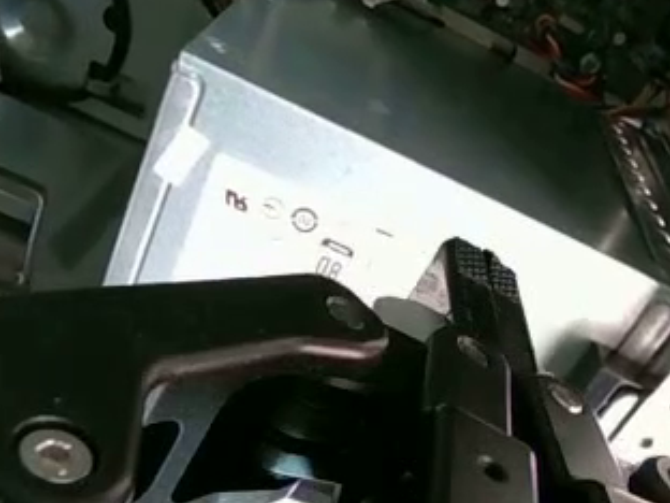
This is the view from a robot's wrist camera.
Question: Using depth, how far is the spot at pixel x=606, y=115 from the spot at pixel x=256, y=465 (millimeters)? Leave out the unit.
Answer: 262

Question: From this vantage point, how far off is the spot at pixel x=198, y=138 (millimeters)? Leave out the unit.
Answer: 207

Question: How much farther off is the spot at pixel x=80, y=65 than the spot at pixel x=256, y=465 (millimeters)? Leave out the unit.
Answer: 254

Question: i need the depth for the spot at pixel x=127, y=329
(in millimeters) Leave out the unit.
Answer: 94

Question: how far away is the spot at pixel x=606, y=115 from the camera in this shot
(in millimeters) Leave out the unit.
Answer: 329

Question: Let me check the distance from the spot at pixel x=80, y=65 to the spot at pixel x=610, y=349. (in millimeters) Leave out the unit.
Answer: 247

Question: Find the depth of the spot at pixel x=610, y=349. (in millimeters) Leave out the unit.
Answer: 217

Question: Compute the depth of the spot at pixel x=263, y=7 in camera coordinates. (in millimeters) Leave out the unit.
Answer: 252

